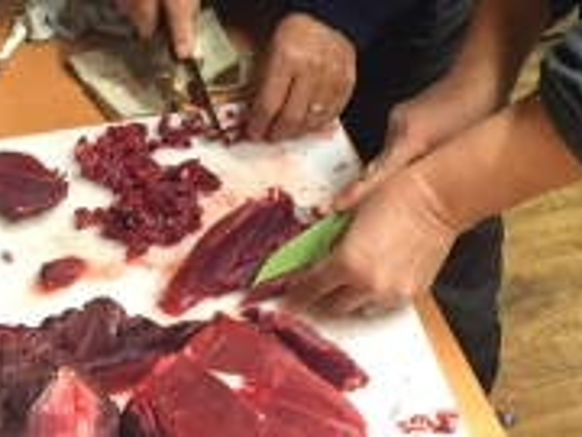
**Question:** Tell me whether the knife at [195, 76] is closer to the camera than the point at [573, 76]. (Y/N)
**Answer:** N

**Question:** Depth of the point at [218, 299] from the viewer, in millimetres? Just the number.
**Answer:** 2071

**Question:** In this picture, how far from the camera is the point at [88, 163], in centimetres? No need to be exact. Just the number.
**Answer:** 227

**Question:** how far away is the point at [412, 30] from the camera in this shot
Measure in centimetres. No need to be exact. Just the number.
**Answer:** 255

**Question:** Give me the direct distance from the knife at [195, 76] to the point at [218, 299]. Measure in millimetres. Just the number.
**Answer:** 366

